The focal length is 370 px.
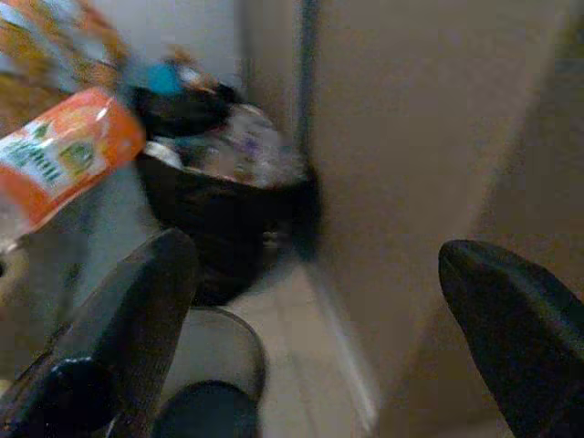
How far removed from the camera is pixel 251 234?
2.943ft

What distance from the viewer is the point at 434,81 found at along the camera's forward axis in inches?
17.76

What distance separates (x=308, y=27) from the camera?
807mm

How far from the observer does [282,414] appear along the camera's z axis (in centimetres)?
76.5

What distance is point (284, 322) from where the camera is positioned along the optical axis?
91.3 cm

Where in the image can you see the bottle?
[64, 151]

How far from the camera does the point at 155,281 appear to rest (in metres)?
0.07

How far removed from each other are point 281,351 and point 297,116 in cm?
57.5

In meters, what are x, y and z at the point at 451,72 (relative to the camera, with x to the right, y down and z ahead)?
(0.182, -0.162, 0.423)

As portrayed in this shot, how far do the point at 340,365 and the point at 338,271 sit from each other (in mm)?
212

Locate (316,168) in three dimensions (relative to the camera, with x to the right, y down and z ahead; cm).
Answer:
(6.3, -11.6, 94.5)

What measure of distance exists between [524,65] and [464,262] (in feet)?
1.08

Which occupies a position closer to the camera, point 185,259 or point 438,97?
point 185,259

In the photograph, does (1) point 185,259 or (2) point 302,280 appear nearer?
(1) point 185,259

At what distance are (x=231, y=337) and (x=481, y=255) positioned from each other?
60.7 centimetres

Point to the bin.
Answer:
(214, 374)

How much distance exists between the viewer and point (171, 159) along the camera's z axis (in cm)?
91.8

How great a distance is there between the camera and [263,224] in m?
0.90

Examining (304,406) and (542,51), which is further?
(304,406)
